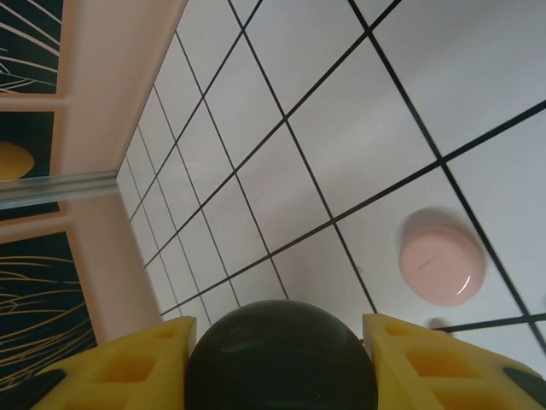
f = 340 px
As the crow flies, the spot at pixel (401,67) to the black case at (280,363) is 203 millimeters.
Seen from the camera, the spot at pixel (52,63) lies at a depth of 431 millimeters.
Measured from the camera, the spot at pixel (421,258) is 206 millimeters away.
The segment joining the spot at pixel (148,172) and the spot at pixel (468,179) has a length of 494 millimeters.
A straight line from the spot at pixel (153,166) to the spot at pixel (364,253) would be 402 millimeters long.
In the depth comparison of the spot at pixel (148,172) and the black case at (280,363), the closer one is the black case at (280,363).
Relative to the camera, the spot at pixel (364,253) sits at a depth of 262 millimeters.
